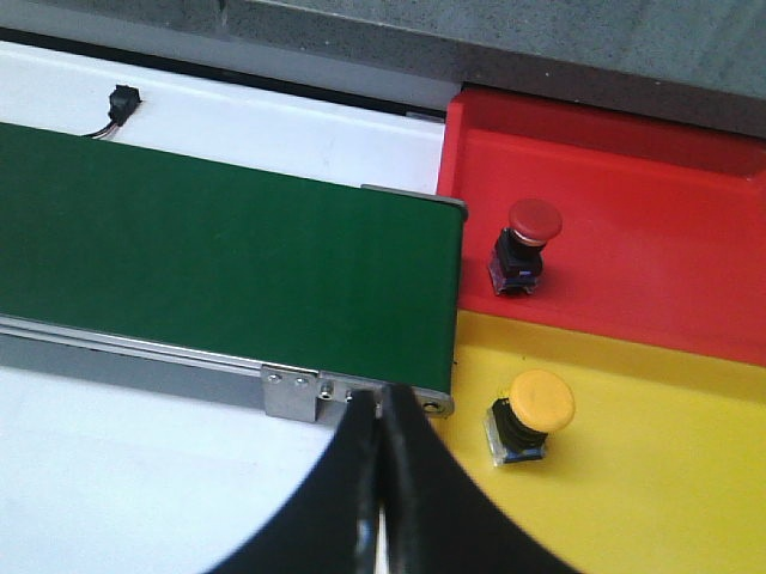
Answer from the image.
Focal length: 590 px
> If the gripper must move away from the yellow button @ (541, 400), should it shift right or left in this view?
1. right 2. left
2. left
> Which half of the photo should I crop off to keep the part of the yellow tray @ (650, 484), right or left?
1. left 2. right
1. left
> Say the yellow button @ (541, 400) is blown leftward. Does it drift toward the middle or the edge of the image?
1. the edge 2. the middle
2. the middle
